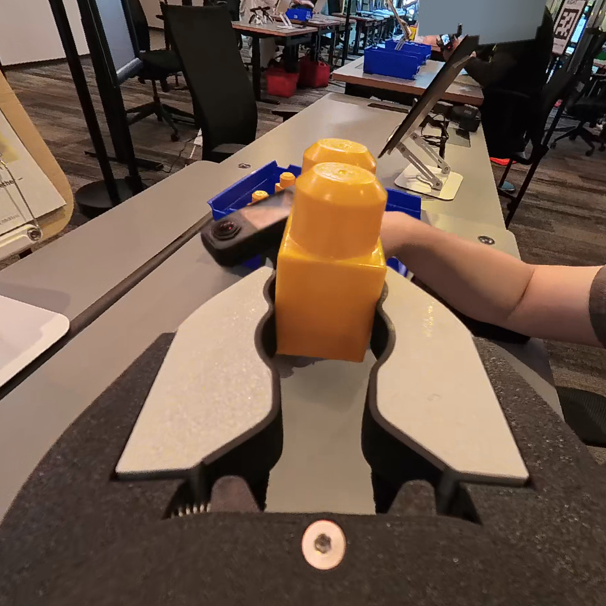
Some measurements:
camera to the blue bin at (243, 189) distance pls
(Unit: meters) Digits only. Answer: 0.6
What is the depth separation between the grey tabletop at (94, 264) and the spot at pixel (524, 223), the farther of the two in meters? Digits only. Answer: 1.8
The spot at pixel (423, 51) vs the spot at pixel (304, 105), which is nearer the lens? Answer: spot at pixel (423, 51)
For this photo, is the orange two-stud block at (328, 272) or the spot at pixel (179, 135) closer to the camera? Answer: orange two-stud block at (328, 272)
